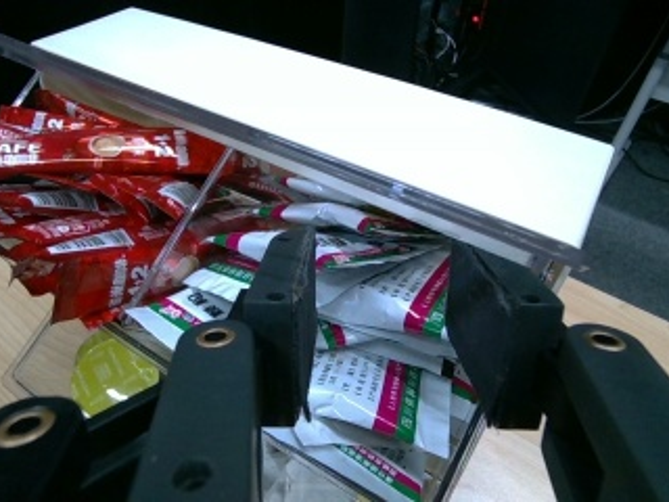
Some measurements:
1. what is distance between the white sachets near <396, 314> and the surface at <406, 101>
0.090 m
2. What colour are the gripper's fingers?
The gripper's fingers are black.
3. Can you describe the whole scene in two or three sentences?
A clear container with a white top holds many small packets, with red ones on the left and mostly white ones with green and magenta stripes in the middle. Two black gripper fingers reach in from the bottom of the view towards the packets. The container rests on a light wood-coloured surface, and the background is dark.
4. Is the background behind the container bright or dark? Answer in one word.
Dark
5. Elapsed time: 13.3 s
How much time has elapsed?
13.3 seconds
